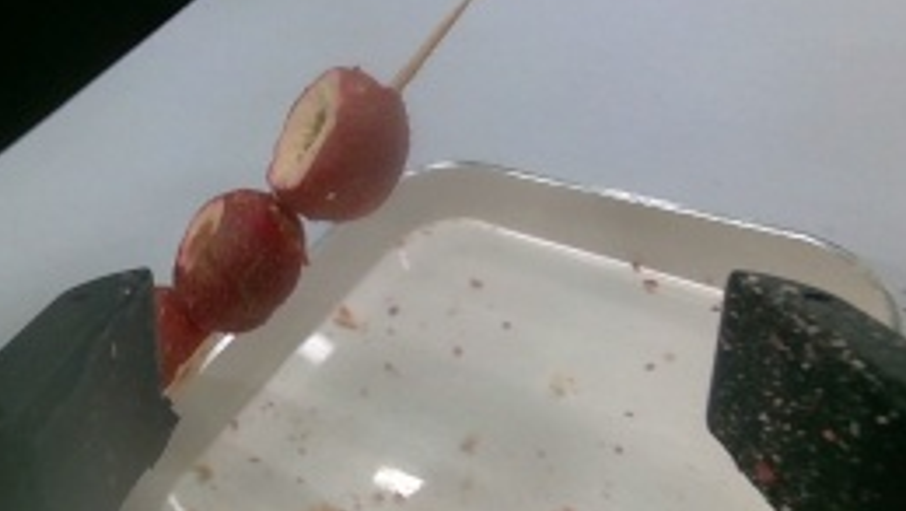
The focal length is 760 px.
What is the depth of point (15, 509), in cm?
6.2
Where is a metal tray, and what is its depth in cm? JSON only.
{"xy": [446, 502], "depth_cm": 17.2}
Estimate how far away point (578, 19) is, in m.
0.298
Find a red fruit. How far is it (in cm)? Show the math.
Position in the image: (337, 162)
Edges: (310, 215), (377, 80)
Apparent size = sqrt((377 - 310)**2 + (215 - 80)**2) = 151 px
Physical size ~ 2.8 cm
Distance from the camera = focal length * physical size / apparent size = 760 * 2.8 / 151 = 14.1 cm
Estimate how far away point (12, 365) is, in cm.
7.1
